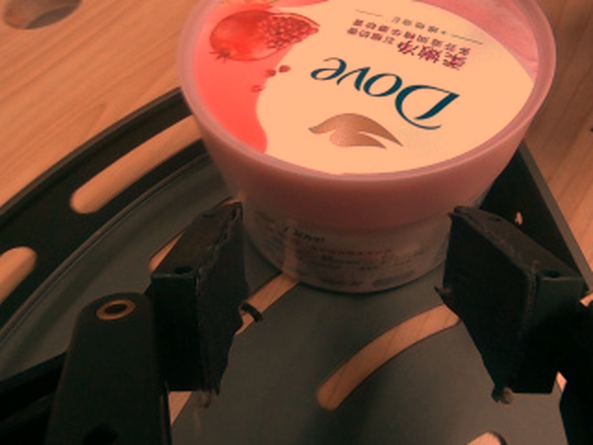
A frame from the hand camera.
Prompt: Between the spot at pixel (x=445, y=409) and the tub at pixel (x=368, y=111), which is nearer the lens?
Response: tub at pixel (x=368, y=111)

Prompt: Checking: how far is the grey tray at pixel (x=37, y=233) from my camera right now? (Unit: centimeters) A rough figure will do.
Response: 14

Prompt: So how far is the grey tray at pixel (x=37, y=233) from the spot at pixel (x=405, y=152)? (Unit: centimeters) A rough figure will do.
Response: 13

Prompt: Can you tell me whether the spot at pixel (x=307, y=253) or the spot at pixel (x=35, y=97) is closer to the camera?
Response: spot at pixel (x=307, y=253)

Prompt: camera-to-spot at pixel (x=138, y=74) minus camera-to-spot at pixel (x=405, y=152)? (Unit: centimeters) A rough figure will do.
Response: 13

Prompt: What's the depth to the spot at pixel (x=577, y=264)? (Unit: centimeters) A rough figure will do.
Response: 9

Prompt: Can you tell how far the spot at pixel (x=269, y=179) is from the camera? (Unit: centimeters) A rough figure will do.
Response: 9

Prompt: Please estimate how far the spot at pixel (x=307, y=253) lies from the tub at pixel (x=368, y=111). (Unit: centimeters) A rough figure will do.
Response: 5

